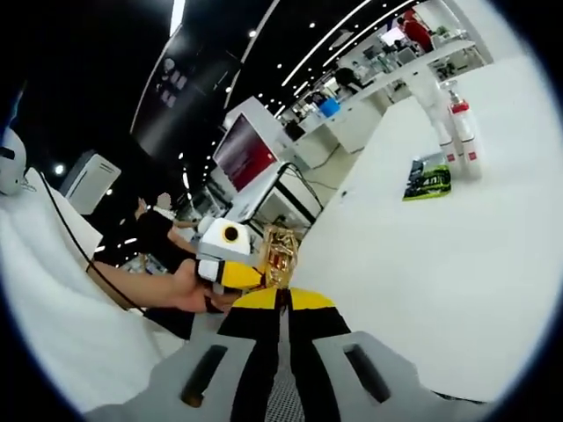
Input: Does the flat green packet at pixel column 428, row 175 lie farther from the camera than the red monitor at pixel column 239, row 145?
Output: no
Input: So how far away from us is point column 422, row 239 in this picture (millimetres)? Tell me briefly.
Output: Looking through the camera, point column 422, row 239 is about 243 millimetres away.
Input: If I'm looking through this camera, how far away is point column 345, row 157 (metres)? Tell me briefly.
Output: The distance from the camera to point column 345, row 157 is 3.031 metres.
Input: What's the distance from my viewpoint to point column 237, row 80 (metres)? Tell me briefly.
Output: The z-distance from the camera to point column 237, row 80 is 3.260 metres.
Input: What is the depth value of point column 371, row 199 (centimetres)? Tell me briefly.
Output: Point column 371, row 199 sits 43.9 centimetres from the camera.
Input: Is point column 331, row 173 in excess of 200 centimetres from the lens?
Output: yes
